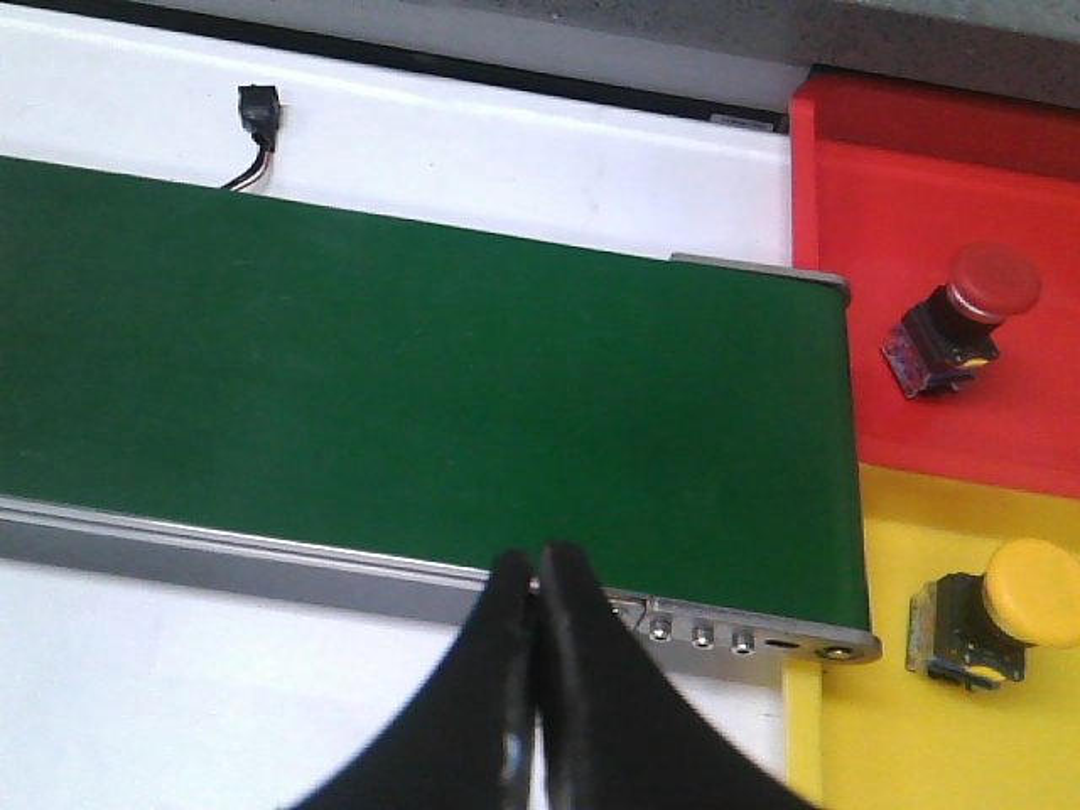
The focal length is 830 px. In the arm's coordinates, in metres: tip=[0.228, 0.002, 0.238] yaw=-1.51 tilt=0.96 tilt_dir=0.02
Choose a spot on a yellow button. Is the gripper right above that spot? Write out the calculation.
Yellow button: pixel (1033, 577)
Going straight down, the gripper lands at: (525, 796)
Gap right in the image ≈ 0.174 m
Gap up in the image ≈ 0.067 m
Image right, in the arm's axes = (cos(yaw), sin(yaw)) = (cos(-1.51), sin(-1.51)) = (0.061, -0.998)
Image up, in the arm's axes = (-sin(yaw), cos(yaw)) = (0.998, 0.061)
Move = gap right × image right + gap up × image up = 0.174 × (0.061, -0.998) + 0.067 × (0.998, 0.061) = (0.077, -0.170) m
Goal = tip + move = (0.228, 0.002) + (0.077, -0.170) = (0.305, -0.168) m
Length of the move = √(0.077² + (-0.170)²) = 0.187 m
Lined up (within 0.02 m)? 0.187 ≥ 0.02, so no
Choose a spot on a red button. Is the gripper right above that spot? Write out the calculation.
Red button: pixel (996, 279)
Going straight down, the gripper lands at: (525, 796)
Gap right in the image ≈ 0.200 m
Gap up in the image ≈ 0.197 m
Image right, in the arm's axes = (cos(yaw), sin(yaw)) = (cos(-1.51), sin(-1.51)) = (0.061, -0.998)
Image up, in the arm's axes = (-sin(yaw), cos(yaw)) = (0.998, 0.061)
Move = gap right × image right + gap up × image up = 0.200 × (0.061, -0.998) + 0.197 × (0.998, 0.061) = (0.209, -0.188) m
Goal = tip + move = (0.228, 0.002) + (0.209, -0.188) = (0.437, -0.186) m
Length of the move = √(0.209² + (-0.188)²) = 0.281 m
Lined up (within 0.02 m)? 0.281 ≥ 0.02, so no
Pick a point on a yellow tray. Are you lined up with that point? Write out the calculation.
Yellow tray: pixel (883, 738)
Going straight down, the gripper lands at: (525, 796)
Gap right in the image ≈ 0.142 m
Gap up in the image ≈ 0.030 m
Image right, in the arm's axes = (cos(yaw), sin(yaw)) = (cos(-1.51), sin(-1.51)) = (0.061, -0.998)
Image up, in the arm's axes = (-sin(yaw), cos(yaw)) = (0.998, 0.061)
Move = gap right × image right + gap up × image up = 0.142 × (0.061, -0.998) + 0.030 × (0.998, 0.061) = (0.039, -0.140) m
Goal = tip + move = (0.228, 0.002) + (0.039, -0.140) = (0.267, -0.138) m
Length of the move = √(0.039² + (-0.140)²) = 0.145 m
Lined up (within 0.02 m)? 0.145 ≥ 0.02, so no
